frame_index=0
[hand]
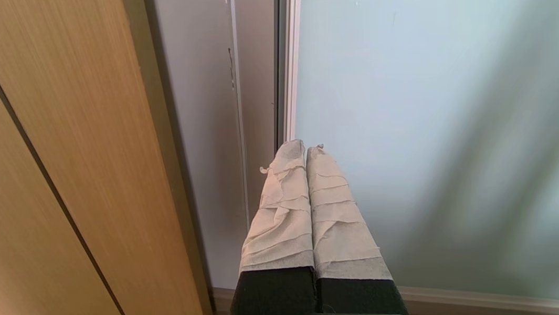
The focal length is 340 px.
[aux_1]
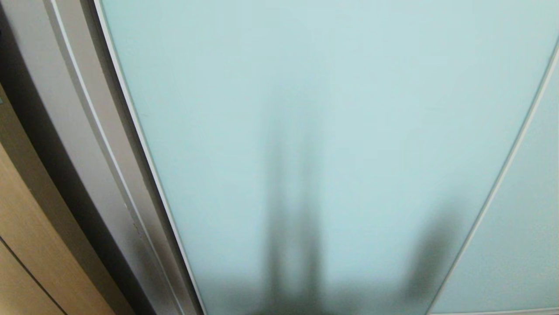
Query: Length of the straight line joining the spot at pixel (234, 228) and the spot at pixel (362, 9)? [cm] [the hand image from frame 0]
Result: around 47.0 cm
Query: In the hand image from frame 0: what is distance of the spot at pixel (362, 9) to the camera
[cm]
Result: around 46.2 cm
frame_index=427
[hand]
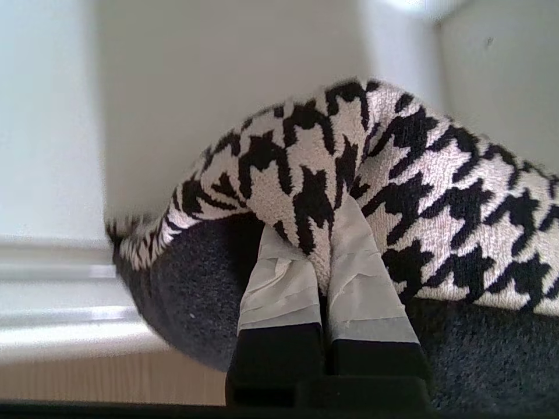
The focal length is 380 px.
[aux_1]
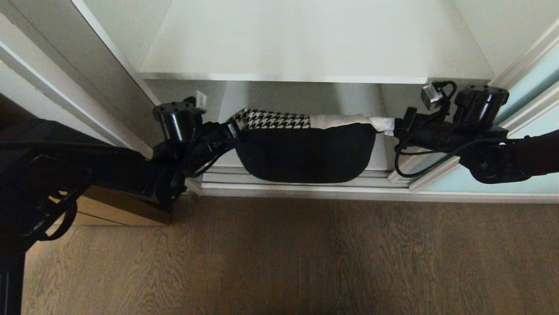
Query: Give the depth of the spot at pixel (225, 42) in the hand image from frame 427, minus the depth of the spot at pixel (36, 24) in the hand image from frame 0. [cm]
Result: 14.2 cm
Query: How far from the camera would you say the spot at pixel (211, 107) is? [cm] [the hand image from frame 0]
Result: around 53.4 cm
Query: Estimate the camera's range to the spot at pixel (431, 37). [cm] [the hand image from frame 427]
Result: around 70.5 cm
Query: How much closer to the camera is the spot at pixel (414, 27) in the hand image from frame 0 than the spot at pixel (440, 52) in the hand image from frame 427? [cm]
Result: 21.8 cm
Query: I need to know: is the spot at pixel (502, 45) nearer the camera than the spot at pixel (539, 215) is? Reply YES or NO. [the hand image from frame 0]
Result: YES
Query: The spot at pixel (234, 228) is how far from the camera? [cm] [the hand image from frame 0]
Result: around 70.7 cm
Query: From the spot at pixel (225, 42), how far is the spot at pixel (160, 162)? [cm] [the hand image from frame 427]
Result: around 19.7 cm
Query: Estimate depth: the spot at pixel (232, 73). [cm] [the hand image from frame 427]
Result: around 50.8 cm
